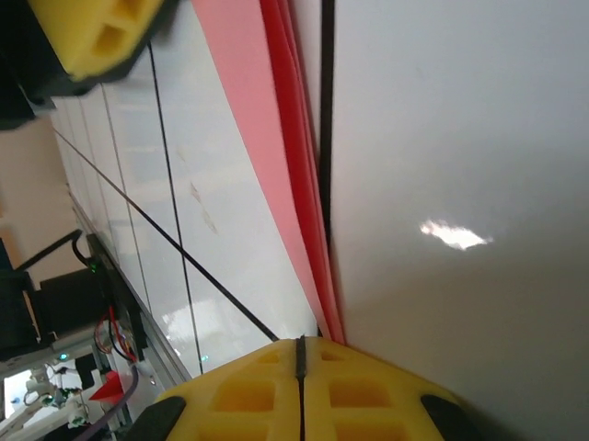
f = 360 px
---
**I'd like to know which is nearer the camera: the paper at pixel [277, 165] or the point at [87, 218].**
paper at pixel [277, 165]

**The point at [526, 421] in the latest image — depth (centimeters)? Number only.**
5.4

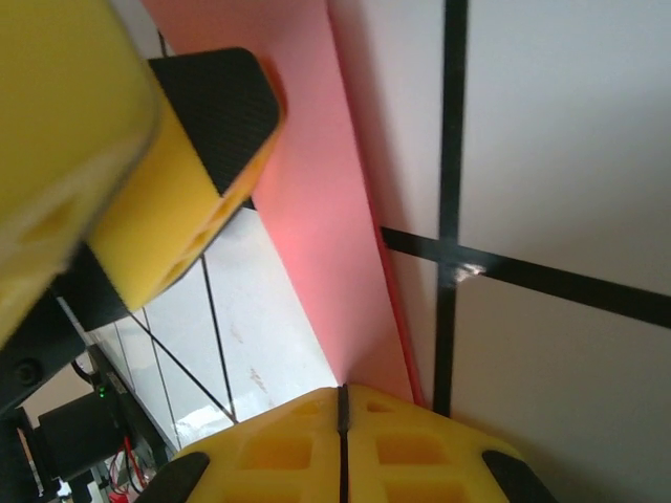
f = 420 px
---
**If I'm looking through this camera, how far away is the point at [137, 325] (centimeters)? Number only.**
26.3

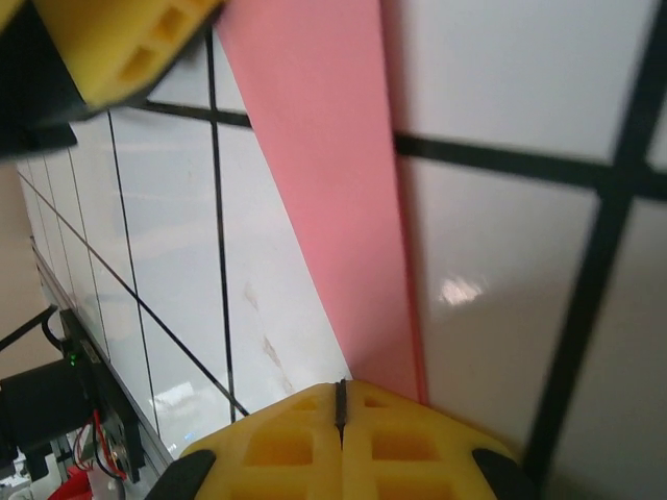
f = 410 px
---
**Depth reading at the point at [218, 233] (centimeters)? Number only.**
13.0

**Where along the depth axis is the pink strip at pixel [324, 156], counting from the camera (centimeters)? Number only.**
8.2

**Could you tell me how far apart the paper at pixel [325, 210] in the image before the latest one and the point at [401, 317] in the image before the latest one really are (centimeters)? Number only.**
2.6

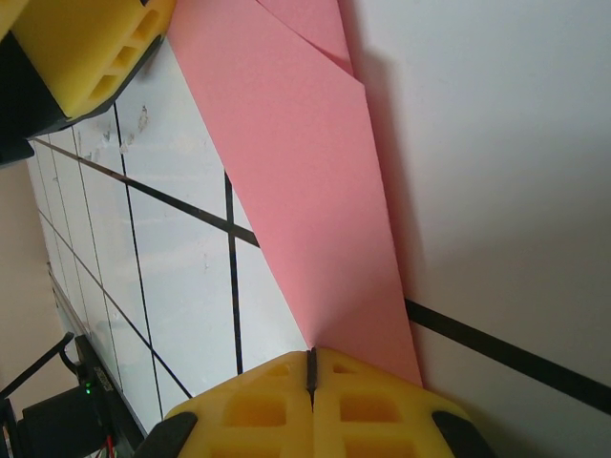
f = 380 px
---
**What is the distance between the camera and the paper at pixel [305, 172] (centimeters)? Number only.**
8.1

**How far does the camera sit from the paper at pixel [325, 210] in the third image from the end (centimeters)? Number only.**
8.5

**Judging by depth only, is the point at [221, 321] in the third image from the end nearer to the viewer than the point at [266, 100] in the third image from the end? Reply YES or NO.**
NO

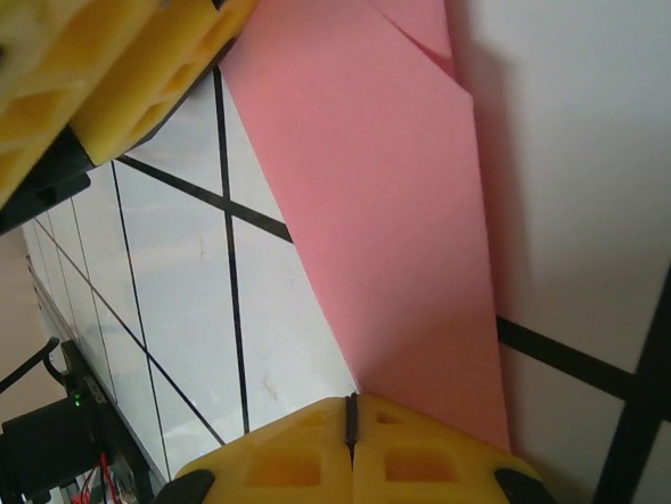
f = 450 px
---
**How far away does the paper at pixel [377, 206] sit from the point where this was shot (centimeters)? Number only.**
7.7

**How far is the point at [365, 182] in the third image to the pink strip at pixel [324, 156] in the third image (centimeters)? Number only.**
1.2

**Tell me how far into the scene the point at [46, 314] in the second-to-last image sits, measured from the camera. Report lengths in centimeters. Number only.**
58.9

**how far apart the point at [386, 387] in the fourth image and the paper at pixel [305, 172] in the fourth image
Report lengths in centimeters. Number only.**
4.6

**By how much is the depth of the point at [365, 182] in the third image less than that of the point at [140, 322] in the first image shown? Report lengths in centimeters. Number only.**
26.1

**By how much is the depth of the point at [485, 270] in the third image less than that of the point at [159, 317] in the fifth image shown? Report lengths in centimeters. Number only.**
13.3

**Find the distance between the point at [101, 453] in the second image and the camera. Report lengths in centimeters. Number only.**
35.8

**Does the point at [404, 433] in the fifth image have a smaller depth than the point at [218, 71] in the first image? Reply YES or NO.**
YES

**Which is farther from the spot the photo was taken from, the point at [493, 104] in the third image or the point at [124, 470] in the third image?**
point at [124, 470] in the third image

